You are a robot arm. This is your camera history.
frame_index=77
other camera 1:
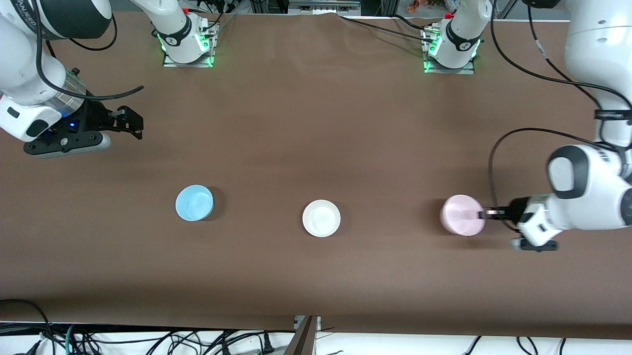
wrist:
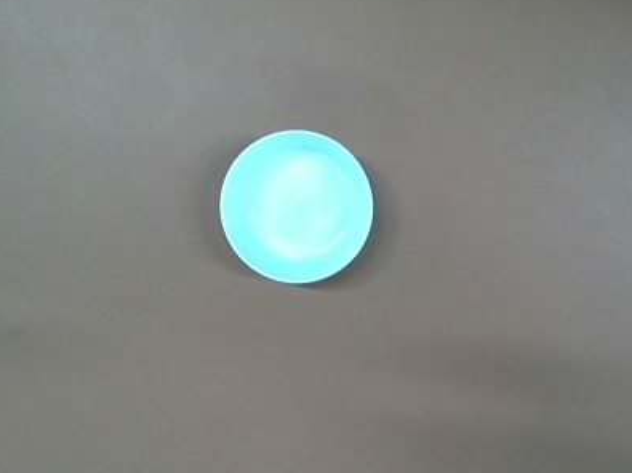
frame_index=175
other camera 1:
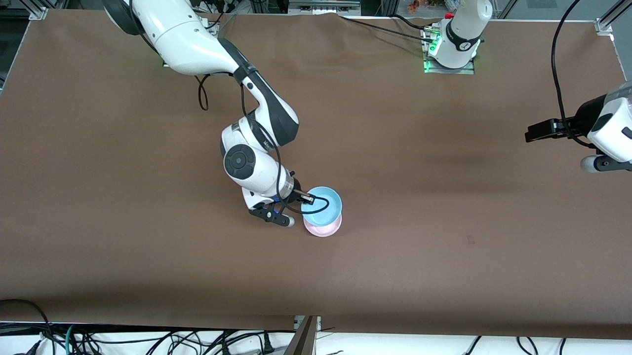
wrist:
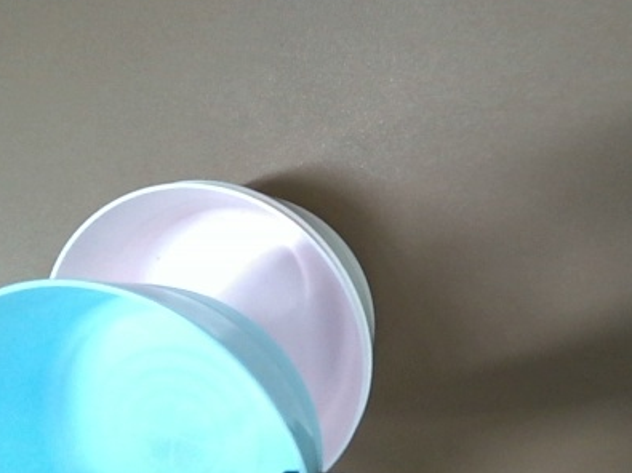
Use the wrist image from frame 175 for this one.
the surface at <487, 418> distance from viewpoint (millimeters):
244
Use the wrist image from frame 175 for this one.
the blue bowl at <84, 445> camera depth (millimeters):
201
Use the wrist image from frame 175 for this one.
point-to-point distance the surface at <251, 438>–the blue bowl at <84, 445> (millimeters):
56
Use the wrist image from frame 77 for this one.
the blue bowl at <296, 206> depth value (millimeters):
529
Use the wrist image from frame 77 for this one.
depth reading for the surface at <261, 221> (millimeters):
530
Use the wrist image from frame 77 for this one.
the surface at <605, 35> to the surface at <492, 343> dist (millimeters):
278
